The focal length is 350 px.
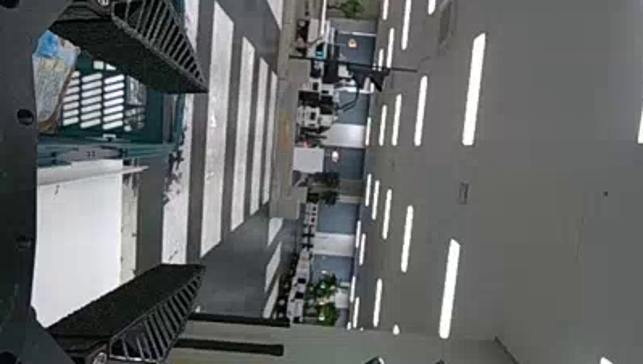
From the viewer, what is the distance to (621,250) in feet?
6.020

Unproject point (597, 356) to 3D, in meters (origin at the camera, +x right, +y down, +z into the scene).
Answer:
(1.563, 0.993, 1.940)

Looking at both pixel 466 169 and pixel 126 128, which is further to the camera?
pixel 466 169

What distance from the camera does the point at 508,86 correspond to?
3228mm

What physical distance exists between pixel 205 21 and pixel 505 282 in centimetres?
331.3

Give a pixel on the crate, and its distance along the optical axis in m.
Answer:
[149, 124], 0.428 m

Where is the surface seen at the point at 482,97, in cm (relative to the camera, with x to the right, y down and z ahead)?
(177.8, -93.5, 379.1)

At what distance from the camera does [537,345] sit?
2.473 metres

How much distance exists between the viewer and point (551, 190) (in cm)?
245.9

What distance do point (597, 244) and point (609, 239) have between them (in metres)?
0.103

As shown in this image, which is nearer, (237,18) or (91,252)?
(91,252)

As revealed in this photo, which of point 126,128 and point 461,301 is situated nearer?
point 126,128

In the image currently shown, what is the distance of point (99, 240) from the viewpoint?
54.9 centimetres

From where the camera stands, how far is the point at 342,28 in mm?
11572

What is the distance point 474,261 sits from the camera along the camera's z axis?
11.836 ft

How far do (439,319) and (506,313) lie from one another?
167.9 cm

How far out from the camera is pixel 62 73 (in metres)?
0.338

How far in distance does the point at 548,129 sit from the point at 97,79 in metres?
2.925
